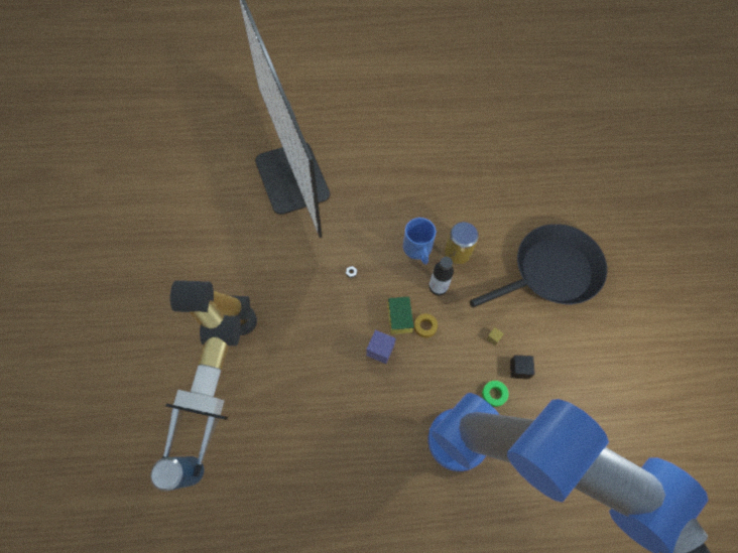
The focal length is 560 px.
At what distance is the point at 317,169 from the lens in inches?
64.75

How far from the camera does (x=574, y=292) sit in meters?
1.500

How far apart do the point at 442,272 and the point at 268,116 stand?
2.535 feet

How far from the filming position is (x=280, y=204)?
159.2 cm

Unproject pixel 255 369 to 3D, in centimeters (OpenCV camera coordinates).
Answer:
(-28.3, 23.2, 140.0)

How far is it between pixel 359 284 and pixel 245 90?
762 mm

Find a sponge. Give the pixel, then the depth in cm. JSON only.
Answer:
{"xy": [400, 315], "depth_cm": 142.5}

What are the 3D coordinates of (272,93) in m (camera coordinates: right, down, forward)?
(-0.234, -0.445, 1.369)

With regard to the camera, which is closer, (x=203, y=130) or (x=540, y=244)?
(x=540, y=244)

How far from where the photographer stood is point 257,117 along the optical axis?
173.5 cm

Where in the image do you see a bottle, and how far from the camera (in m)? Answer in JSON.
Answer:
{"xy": [442, 276], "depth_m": 1.394}

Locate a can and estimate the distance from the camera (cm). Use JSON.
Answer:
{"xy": [174, 472], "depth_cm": 92.2}

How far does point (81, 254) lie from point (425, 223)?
937 millimetres

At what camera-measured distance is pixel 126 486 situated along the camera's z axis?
1.280 metres

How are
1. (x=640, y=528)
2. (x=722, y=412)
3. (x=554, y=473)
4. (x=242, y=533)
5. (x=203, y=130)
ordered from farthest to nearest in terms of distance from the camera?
1. (x=203, y=130)
2. (x=722, y=412)
3. (x=242, y=533)
4. (x=640, y=528)
5. (x=554, y=473)

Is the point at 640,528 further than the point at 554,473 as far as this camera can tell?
Yes

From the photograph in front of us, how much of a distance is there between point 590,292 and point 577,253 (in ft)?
0.423

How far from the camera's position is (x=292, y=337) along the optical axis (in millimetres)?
1437

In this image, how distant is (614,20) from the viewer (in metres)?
1.940

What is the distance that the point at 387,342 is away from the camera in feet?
4.520
